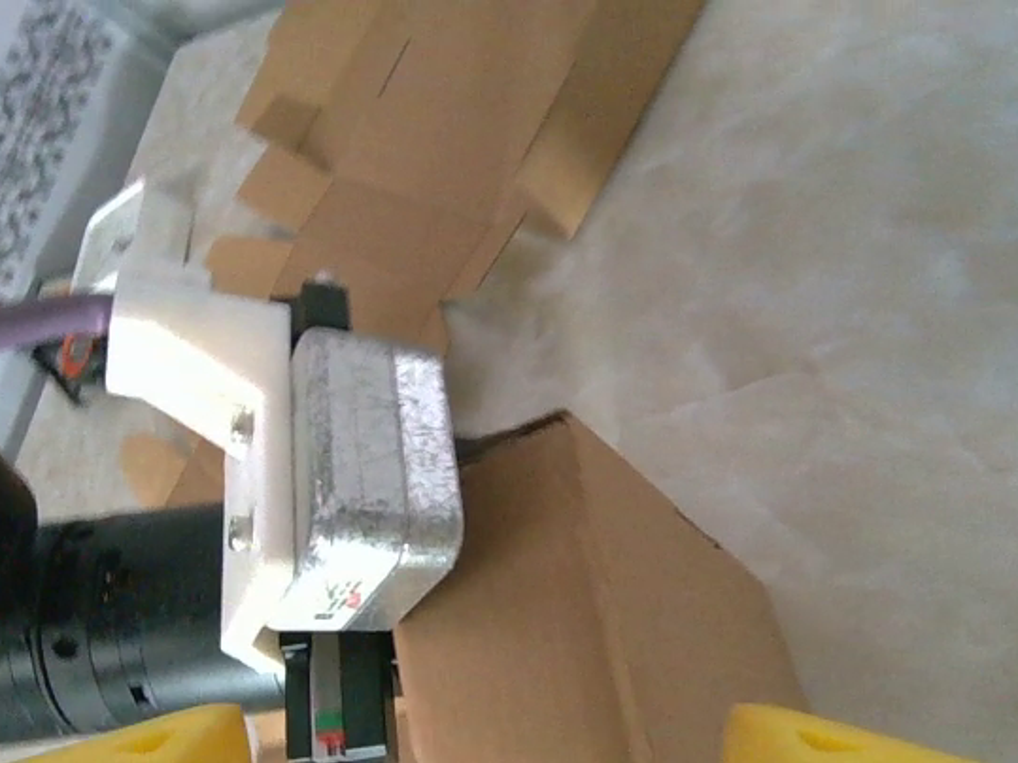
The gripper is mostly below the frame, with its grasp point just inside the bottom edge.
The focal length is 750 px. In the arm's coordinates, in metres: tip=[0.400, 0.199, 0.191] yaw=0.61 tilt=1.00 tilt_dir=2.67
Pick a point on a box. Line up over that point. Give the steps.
Box: pixel (584, 652)
Going straight down, the gripper lands at: (590, 744)
Offset right in the picture ≈ 0.000 m
Offset up in the picture ≈ 0.014 m
Picture right, in the arm's axes = (cos(yaw), sin(yaw)) = (cos(0.61), sin(0.61)) = (0.820, 0.573)
Picture up, in the arm's axes = (-sin(yaw), cos(yaw)) = (-0.573, 0.820)
Move = offset right × picture right + offset up × picture up = 0.000 × (0.820, 0.573) + 0.014 × (-0.573, 0.820) = (-0.008, 0.011) m
Goal = tip + move = (0.400, 0.199) + (-0.008, 0.011) = (0.392, 0.210) m
Distance to move = √((-0.008)² + 0.011²) = 0.014 m
Already lined up (within 0.02 m)? 0.014 < 0.02, so yes
